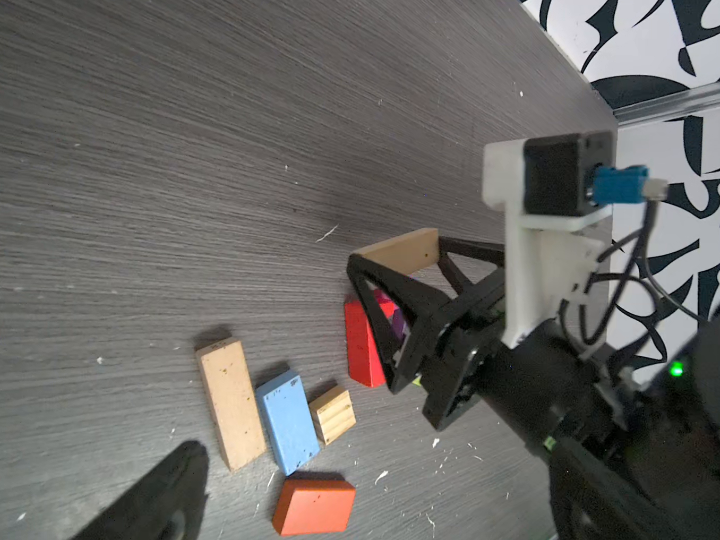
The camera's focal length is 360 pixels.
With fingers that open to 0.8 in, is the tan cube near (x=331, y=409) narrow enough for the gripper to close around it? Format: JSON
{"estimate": false}
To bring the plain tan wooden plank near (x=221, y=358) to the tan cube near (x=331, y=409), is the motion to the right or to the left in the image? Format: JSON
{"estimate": "right"}
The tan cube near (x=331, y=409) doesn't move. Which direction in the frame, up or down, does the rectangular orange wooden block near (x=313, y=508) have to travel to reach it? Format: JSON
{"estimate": "up"}
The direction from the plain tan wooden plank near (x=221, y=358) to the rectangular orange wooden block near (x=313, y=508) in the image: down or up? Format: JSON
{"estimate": "down"}
